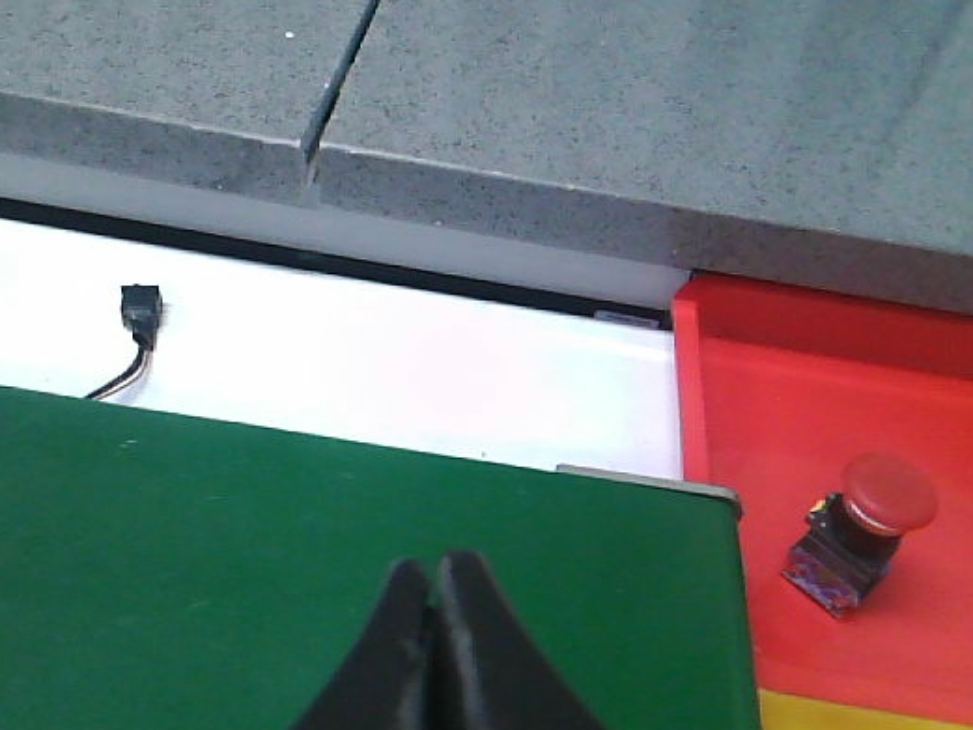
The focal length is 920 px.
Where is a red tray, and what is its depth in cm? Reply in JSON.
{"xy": [800, 379], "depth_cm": 53.2}
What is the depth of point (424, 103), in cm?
52.2
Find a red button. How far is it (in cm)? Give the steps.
Position in the image: (891, 501)
Opposite edges: (843, 494), (934, 494)
Span in the image = 934 - 843 = 91 px
True span: about 3.7 cm
Depth = focal length * true span / span in the image = 920 * 3.7 / 91 = 37.4 cm
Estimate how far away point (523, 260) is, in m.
0.537
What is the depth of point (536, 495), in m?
0.376
